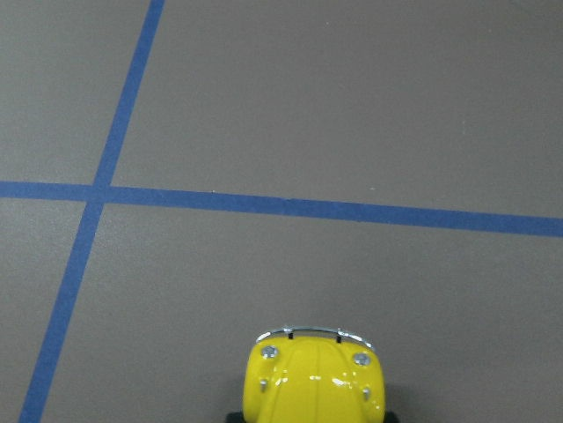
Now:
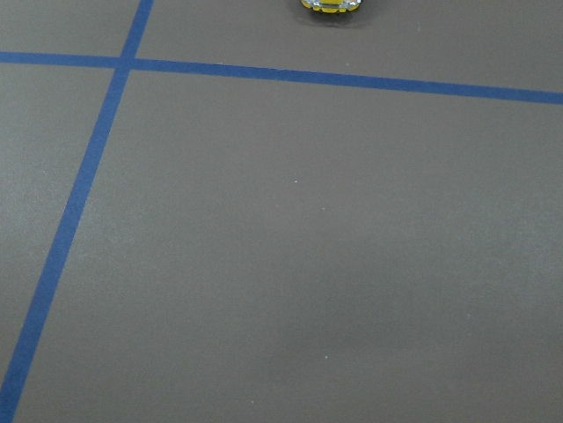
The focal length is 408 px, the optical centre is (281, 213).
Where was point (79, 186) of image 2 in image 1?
[39, 375]
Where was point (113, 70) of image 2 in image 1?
[84, 203]
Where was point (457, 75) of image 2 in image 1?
[517, 202]
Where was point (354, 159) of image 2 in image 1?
[381, 336]
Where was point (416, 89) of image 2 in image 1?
[462, 225]
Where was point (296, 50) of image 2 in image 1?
[306, 169]
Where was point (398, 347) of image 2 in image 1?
out of view
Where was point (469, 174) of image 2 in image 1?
[535, 358]
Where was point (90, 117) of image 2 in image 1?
[54, 273]
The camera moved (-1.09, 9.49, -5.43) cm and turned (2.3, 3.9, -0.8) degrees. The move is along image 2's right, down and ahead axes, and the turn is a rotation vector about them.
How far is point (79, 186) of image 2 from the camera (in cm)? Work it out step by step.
Same point in image 1: (39, 375)
Lens distortion: small
Corrected for the turn = (39, 375) rotated by (-2.3, -3.9, 0.8) degrees = (-7, 398)
Shift in y = 398 - 186 = 212 px
Pixels from centre = 398 - 213 = 185 px
Depth = (focal length * move down - pixels from centre * move ahead) / shift = (408 * 9.49 - 185 * (-5.43)) / 212 = (3871.92 - (-1004.55)) / 212 = 4876.47 / 212 = 23.0 cm
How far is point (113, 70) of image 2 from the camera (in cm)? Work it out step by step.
Same point in image 1: (84, 203)
Lens distortion: small
Corrected for the turn = (84, 203) rotated by (-2.3, -3.9, 0.8) degrees = (49, 216)
Shift in y = 216 - 70 = 146 px
Pixels from centre = 216 - 213 = 3 px
Depth = (focal length * move down - pixels from centre * move ahead) / shift = (408 * 9.49 - 3 * (-5.43)) / 146 = (3871.92 - (-16.29)) / 146 = 3888.21 / 146 = 26.6 cm
